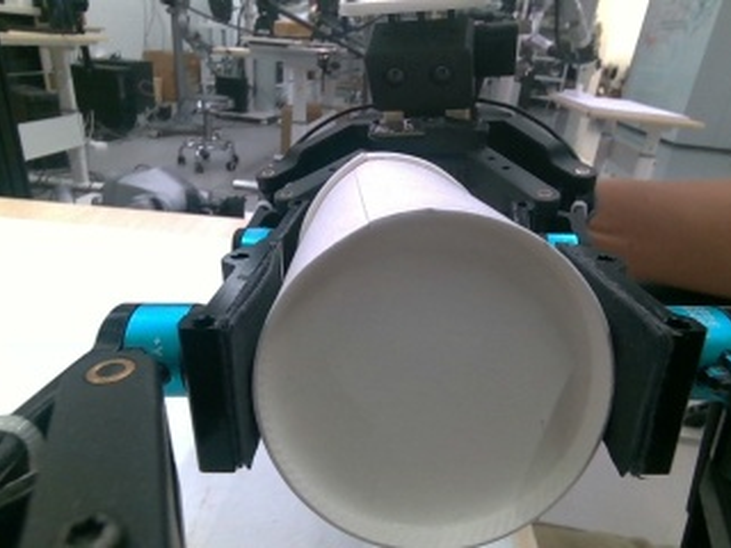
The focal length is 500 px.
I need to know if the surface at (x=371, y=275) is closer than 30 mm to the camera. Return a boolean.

False

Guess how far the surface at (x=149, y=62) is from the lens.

That's 449.5 cm.

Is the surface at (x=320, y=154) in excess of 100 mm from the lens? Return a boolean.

True

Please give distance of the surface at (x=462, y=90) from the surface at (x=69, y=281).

I'd say 35.7 cm.

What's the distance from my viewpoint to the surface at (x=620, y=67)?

Somewhere near 445.0 cm.

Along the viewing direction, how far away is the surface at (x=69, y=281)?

It's roughly 40.3 cm from the lens.

